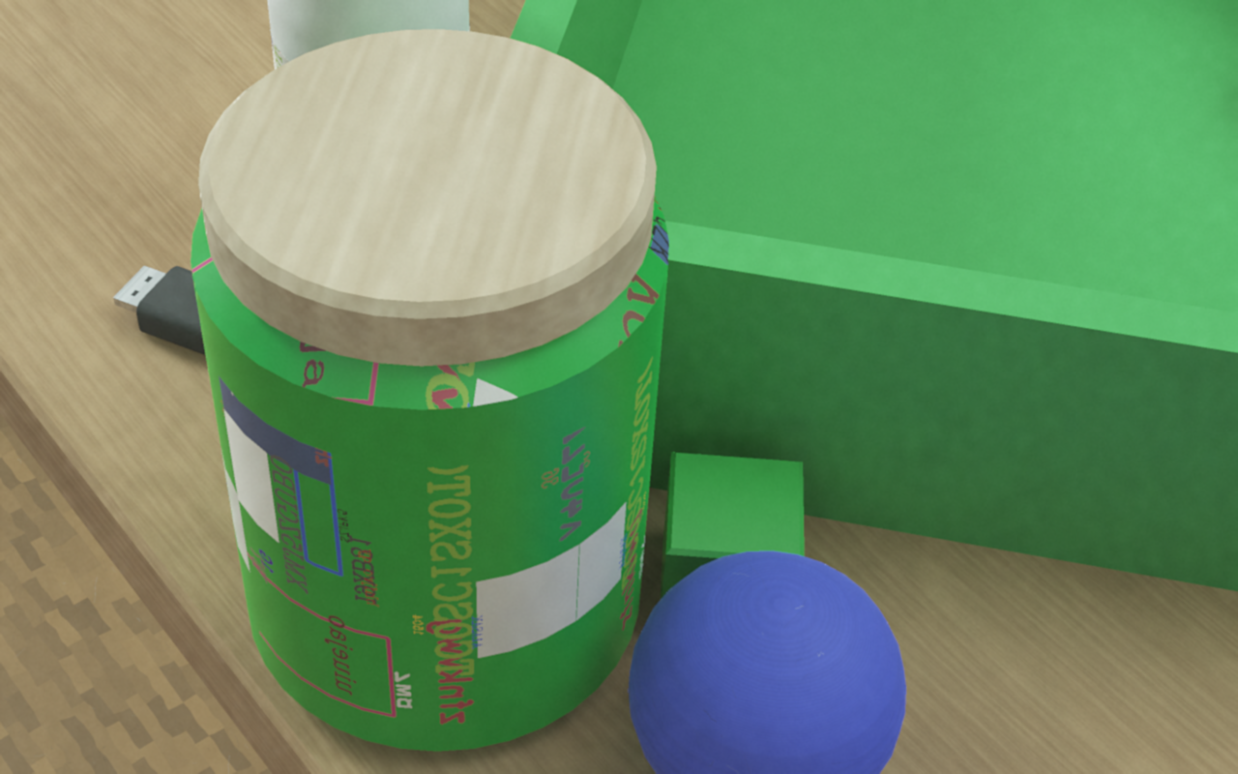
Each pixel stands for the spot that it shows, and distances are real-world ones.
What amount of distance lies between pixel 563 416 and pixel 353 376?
0.038m

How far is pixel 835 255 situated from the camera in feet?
1.306

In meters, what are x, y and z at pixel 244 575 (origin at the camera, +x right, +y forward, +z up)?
(-0.080, 0.386, -0.040)

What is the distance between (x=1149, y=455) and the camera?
0.408m

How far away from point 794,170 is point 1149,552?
164 mm

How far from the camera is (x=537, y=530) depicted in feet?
1.122

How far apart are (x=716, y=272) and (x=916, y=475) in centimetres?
7.4

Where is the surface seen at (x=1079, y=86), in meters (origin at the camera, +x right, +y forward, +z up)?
(0.145, 0.570, 0.094)

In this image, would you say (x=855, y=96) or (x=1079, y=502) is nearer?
(x=1079, y=502)

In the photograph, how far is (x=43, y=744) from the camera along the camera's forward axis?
1.142 metres

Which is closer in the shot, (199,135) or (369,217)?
(369,217)

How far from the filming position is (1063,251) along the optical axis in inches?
20.22

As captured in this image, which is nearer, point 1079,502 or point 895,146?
point 1079,502

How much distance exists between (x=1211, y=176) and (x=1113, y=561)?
16.0 cm

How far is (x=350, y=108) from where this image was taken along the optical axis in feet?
1.102

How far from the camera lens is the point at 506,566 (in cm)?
34.5

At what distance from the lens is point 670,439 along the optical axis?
17.11 inches
